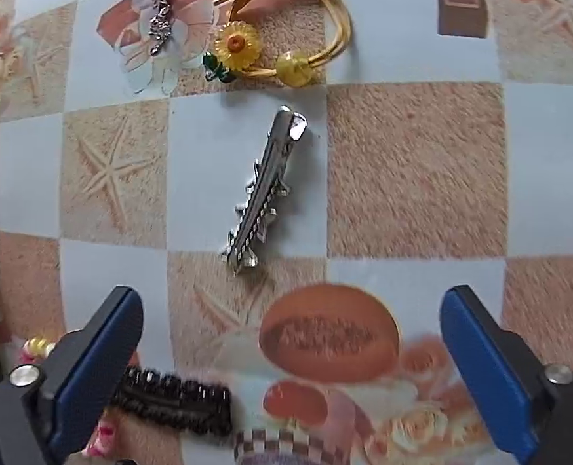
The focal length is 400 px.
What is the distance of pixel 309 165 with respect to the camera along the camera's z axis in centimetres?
14.6

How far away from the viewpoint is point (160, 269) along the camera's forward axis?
0.166 m

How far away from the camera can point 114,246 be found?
17.2cm

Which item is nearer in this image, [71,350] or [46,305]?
[71,350]

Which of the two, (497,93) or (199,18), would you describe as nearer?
(497,93)

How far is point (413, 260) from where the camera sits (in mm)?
139

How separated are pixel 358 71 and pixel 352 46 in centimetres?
1.0

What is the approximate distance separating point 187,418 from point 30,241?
0.124 meters

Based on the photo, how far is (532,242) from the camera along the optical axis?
0.127m

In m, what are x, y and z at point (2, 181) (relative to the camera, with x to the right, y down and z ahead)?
(-0.167, -0.025, 0.193)

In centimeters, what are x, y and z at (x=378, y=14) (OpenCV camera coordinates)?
(3.5, -8.2, 13.3)

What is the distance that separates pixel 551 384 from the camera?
65mm

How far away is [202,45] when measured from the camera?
15.3 cm

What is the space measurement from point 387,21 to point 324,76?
33 millimetres

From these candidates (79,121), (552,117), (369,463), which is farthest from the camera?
(79,121)

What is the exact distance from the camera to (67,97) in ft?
0.572

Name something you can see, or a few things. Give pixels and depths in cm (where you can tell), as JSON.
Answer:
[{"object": "silver hair clip", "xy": [265, 190], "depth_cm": 14.5}, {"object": "small silver charm", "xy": [159, 14], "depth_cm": 15.5}, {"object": "black clip", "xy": [176, 401], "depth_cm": 16.3}, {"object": "yellow sunflower hair tie", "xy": [282, 23]}]

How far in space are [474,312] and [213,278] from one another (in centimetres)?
10.2
